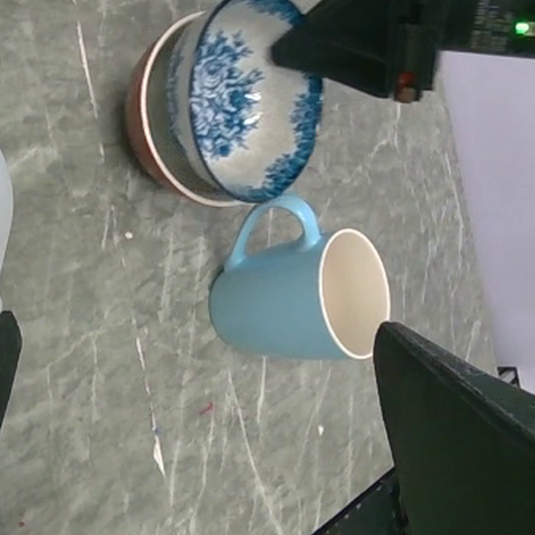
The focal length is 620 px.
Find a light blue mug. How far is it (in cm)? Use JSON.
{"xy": [310, 296], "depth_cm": 36.8}
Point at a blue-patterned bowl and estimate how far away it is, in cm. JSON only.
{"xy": [243, 113], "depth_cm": 39.4}
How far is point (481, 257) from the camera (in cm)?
84.5
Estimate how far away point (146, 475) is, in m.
0.38
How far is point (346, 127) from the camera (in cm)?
62.0
